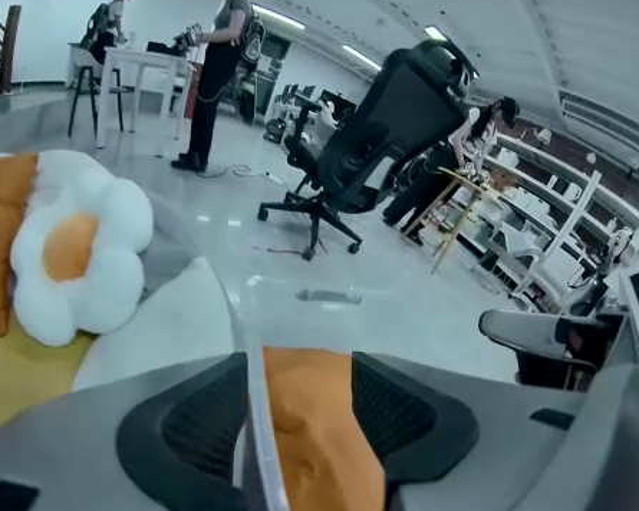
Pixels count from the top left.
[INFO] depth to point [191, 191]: 1.147 m
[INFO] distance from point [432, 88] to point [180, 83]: 3.870 m
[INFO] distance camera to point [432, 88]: 0.614 m
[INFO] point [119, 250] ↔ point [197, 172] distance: 1.397 m
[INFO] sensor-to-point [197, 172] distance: 1.385 m
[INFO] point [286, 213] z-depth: 1.413 m
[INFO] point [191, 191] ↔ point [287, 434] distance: 1.303 m
